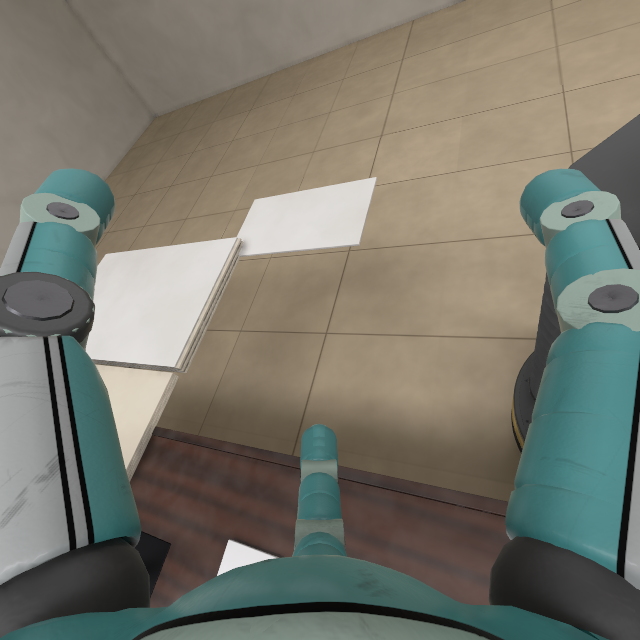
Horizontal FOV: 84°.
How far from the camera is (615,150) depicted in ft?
1.688

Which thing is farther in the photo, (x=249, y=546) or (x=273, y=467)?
(x=273, y=467)

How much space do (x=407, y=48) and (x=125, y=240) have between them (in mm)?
3093

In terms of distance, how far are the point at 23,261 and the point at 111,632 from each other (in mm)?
69

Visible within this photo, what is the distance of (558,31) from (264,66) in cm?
303.1

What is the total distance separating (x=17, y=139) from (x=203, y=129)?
1872 millimetres

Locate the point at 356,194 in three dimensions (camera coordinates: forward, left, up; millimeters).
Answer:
(1022, -105, 361)

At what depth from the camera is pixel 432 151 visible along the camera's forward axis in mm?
2251

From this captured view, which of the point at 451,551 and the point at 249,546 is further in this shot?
the point at 249,546

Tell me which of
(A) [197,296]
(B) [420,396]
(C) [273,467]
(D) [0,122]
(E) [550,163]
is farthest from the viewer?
(D) [0,122]

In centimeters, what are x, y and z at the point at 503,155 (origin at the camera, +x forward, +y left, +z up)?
(198.7, -102.6, 92.0)

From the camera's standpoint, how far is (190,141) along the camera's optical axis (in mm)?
4053

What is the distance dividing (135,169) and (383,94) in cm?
306.8

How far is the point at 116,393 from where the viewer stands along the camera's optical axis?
938 mm

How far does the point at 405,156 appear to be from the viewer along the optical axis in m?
2.333

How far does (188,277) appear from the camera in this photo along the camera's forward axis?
107.7cm

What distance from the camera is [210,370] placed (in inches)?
78.07

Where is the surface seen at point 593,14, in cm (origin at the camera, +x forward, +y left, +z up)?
(236.0, -181.6, 202.8)

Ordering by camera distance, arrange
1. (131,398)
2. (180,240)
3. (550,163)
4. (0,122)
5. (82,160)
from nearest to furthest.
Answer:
(131,398) → (550,163) → (180,240) → (0,122) → (82,160)

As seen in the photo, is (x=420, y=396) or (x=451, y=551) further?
(x=420, y=396)

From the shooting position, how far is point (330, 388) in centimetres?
162.3

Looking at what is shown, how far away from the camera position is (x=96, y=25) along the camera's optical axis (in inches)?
166.72

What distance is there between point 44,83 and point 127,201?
5.362ft
